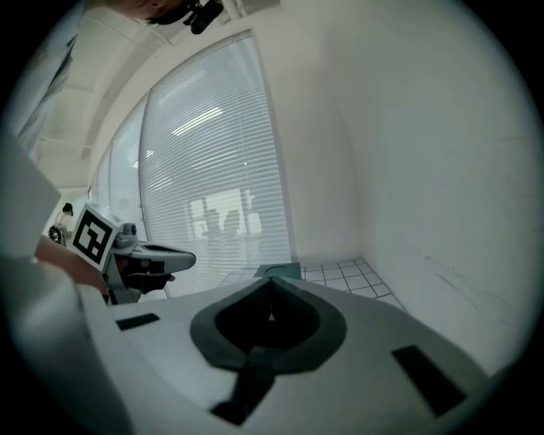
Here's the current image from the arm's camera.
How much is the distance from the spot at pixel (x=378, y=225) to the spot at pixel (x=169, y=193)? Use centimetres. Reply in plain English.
The distance from the spot at pixel (x=378, y=225) to the spot at pixel (x=169, y=193) is 100 centimetres.
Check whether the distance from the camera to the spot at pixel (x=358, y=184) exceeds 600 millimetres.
no
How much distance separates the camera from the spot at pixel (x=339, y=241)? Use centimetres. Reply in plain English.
The camera is separated from the spot at pixel (x=339, y=241) by 46 centimetres.
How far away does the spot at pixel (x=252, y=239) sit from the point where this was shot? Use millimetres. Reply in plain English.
The spot at pixel (x=252, y=239) is at a depth of 561 millimetres.
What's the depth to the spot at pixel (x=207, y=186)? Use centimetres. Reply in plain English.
The spot at pixel (x=207, y=186) sits 58 centimetres from the camera.
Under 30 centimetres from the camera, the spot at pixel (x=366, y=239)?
no
